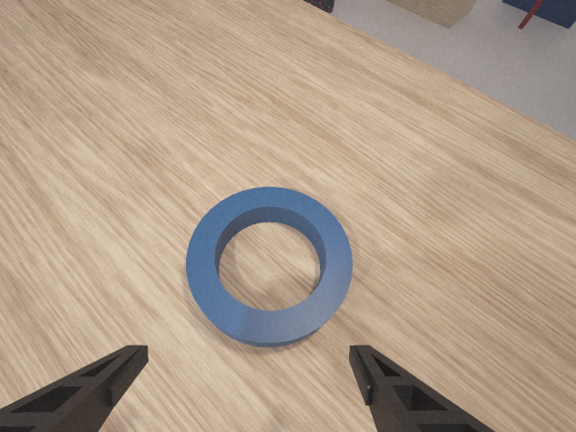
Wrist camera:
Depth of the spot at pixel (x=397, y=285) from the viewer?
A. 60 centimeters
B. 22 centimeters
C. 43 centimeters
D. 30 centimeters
B. 22 centimeters
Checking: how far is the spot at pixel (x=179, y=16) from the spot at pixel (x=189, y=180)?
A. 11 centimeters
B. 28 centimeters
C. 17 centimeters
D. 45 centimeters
B. 28 centimeters
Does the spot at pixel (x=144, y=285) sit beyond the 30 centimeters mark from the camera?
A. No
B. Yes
A. No
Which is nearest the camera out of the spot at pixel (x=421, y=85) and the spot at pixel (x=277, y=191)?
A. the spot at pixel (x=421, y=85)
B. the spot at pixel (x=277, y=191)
B. the spot at pixel (x=277, y=191)
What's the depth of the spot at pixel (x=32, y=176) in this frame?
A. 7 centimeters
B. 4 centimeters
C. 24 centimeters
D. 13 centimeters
C. 24 centimeters
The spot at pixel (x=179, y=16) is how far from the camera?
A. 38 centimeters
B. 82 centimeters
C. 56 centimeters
A. 38 centimeters
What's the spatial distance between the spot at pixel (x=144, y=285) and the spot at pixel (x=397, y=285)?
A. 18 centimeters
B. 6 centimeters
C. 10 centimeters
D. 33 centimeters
A. 18 centimeters
